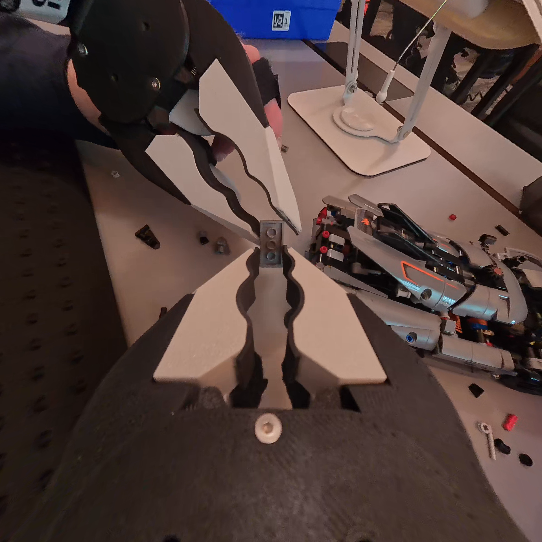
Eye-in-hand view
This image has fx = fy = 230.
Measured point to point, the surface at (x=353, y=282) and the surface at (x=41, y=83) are 30.9cm apart.
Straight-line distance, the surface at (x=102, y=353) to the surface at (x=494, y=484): 31.3cm.
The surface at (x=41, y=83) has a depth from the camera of 19.4cm.
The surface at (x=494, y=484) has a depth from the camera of 17.3cm.
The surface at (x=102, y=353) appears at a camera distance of 16.9cm.
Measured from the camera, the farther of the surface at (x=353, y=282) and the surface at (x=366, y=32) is the surface at (x=366, y=32).
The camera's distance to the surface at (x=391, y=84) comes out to 48.0cm.
